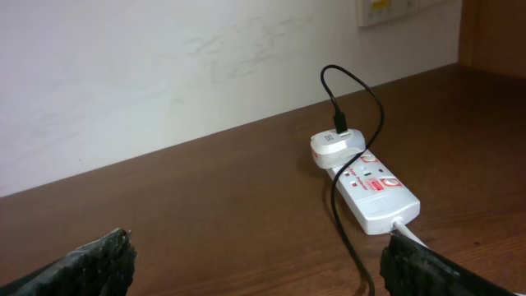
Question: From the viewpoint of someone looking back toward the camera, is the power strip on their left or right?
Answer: Left

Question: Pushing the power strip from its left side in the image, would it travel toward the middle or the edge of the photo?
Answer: The edge

